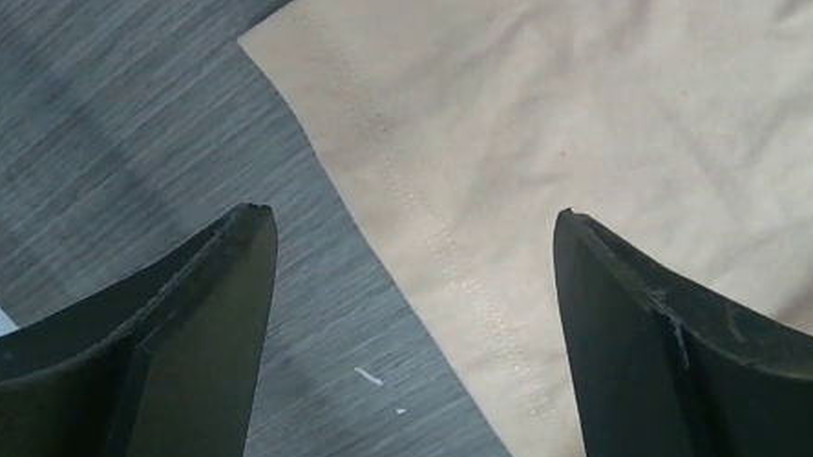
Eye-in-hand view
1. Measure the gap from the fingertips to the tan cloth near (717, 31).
108 mm.
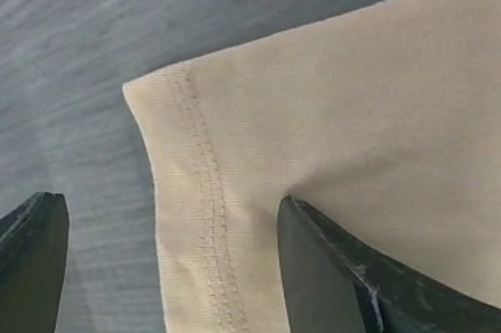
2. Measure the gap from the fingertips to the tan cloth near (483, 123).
72 mm.
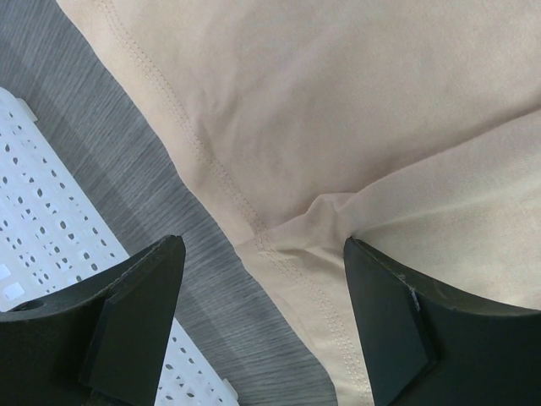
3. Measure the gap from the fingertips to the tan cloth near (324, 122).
59 mm.
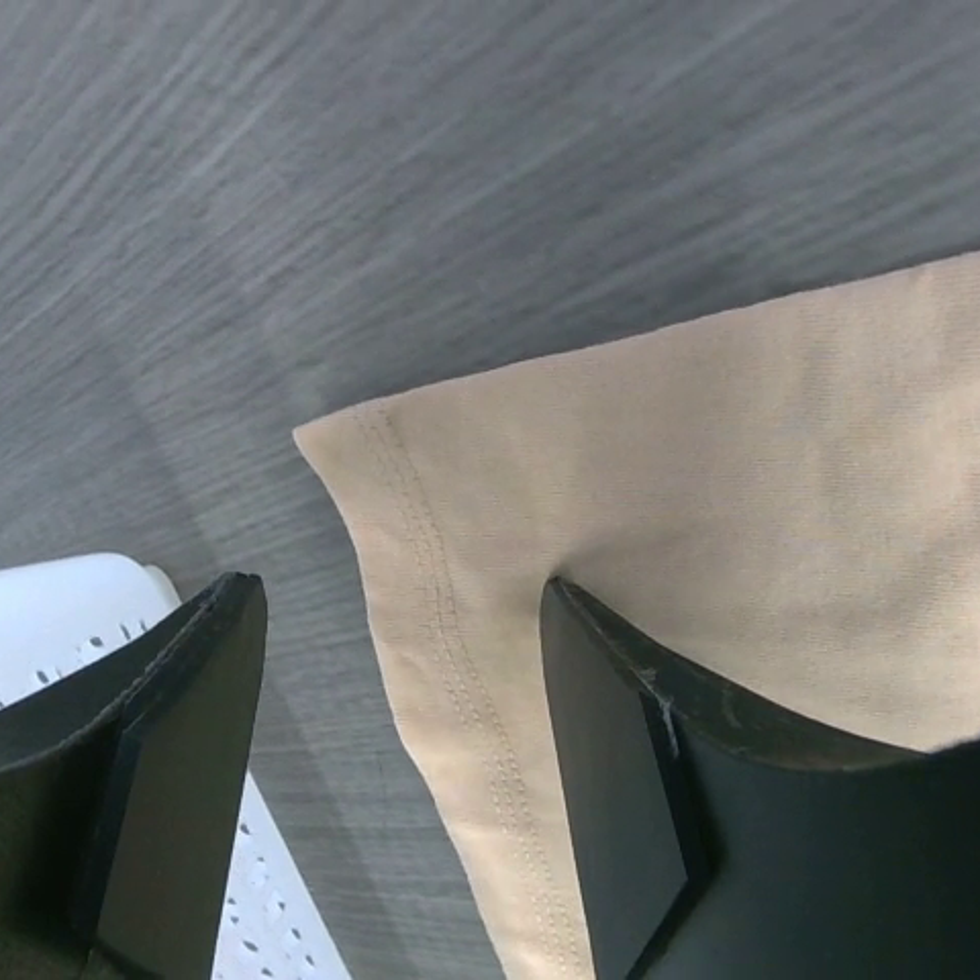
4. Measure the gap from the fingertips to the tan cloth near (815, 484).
72 mm.
